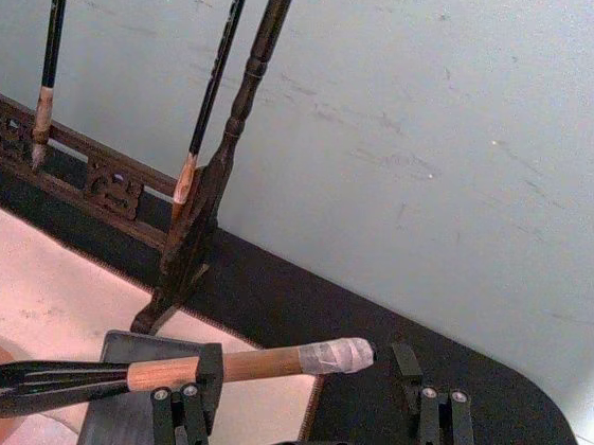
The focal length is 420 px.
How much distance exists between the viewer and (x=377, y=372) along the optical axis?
370 mm

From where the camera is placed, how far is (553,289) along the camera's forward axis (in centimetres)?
42.2

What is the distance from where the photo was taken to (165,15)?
16.83 inches

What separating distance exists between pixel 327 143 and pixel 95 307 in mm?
263

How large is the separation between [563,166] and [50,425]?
441 mm

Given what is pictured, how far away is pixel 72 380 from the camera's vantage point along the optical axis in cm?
19.0

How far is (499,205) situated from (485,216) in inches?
0.66

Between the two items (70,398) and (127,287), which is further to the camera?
(127,287)

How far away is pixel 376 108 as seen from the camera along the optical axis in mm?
407

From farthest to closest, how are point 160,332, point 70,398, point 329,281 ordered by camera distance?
point 329,281 > point 160,332 > point 70,398

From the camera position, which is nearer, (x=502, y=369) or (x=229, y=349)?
(x=229, y=349)

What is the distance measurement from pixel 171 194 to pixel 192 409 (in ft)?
0.650

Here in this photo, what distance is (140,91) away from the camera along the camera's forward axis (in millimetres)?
463

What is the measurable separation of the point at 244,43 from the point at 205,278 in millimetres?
236

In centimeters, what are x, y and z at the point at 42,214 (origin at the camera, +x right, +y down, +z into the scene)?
(-23.6, -0.7, 37.9)

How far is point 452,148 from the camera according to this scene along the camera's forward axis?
0.401m

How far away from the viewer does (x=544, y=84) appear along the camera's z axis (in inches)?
14.28

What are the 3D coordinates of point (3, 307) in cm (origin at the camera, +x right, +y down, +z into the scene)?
(-20.6, 6.0, 28.5)

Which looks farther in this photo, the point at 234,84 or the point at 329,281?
the point at 329,281

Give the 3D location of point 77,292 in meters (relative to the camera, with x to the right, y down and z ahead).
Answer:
(-0.171, 0.055, 0.319)

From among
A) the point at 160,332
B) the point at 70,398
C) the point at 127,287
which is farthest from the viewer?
the point at 127,287

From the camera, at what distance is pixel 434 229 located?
0.433 meters

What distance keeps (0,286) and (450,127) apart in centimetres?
39.9
